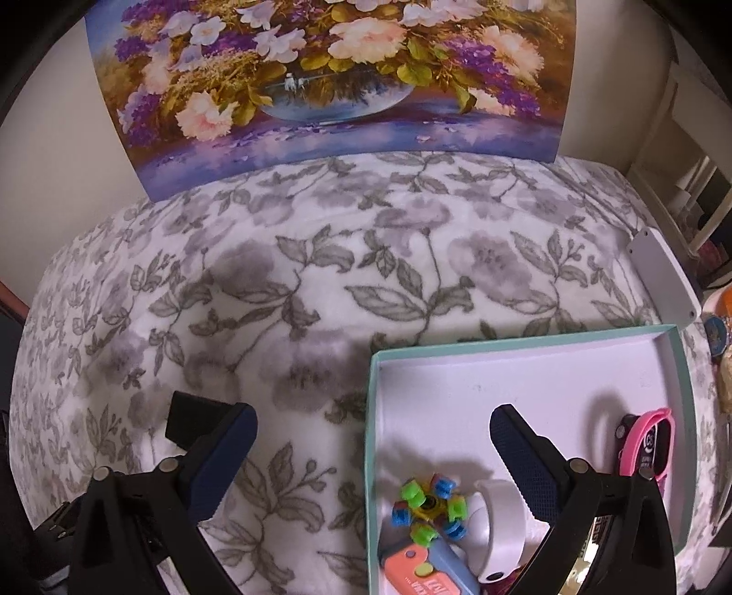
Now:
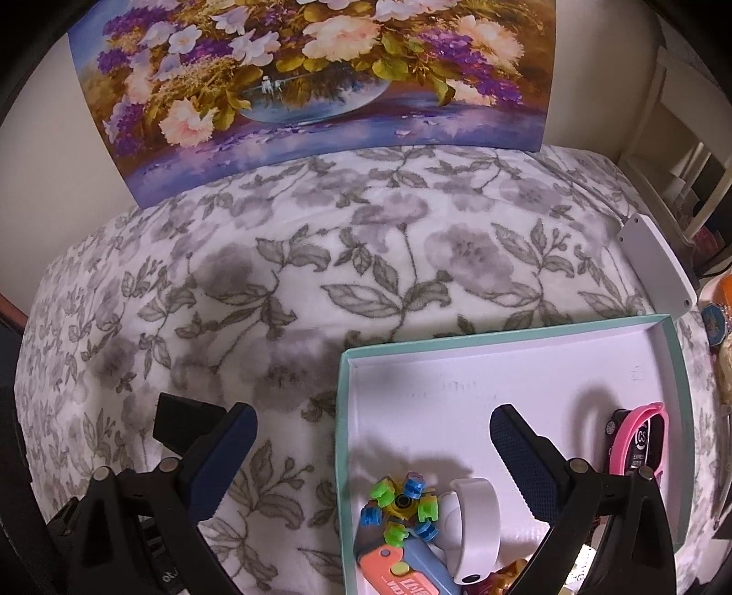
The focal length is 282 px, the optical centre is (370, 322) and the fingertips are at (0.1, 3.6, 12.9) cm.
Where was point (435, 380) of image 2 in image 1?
[459, 384]
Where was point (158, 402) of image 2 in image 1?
[171, 401]
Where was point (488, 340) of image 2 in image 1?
[508, 345]
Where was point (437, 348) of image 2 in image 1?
[461, 352]
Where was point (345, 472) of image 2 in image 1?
[372, 474]
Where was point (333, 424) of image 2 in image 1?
[360, 425]
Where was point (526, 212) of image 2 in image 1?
[542, 222]
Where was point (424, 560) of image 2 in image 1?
[448, 560]
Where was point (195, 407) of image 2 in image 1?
[212, 407]
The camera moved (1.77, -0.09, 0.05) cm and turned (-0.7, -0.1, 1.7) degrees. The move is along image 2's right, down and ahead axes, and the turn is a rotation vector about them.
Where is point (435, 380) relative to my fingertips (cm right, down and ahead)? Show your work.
In image 1: (459, 384)
Lens distortion: too large to triangulate
Depth by eye ≈ 17.4 cm
Right of the camera ≈ 4.1 cm
Down from the camera ≈ 3.7 cm
Offset = (right, down, depth) - fingertips = (4.1, 3.7, 17.4) - (0.1, 3.6, 12.9) = (4.0, 0.1, 4.5) cm
Would the fingertips close on that exact spot? no
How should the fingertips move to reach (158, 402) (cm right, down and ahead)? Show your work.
In image 1: (171, 401)
Lens distortion: too large to triangulate
Depth by eye ≈ 15.9 cm
Right of the camera ≈ -15.8 cm
Down from the camera ≈ 6.0 cm
Offset = (right, down, depth) - fingertips = (-15.8, 6.0, 15.9) - (0.1, 3.6, 12.9) = (-15.9, 2.4, 3.0) cm
Would the fingertips close on that exact spot? no
